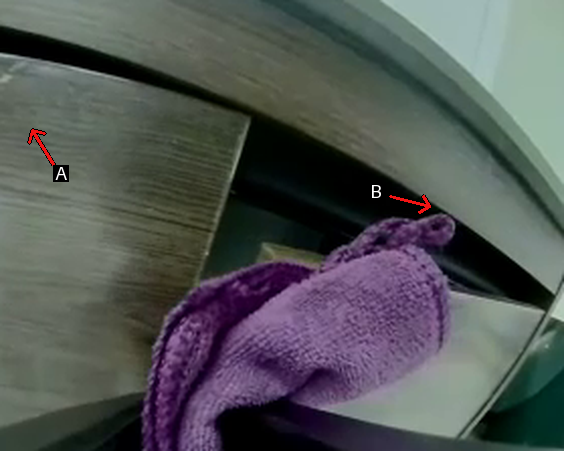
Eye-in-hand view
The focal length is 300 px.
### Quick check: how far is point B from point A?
approx 0.221 m

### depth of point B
I'd say 0.196 m.

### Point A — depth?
Around 0.101 m.

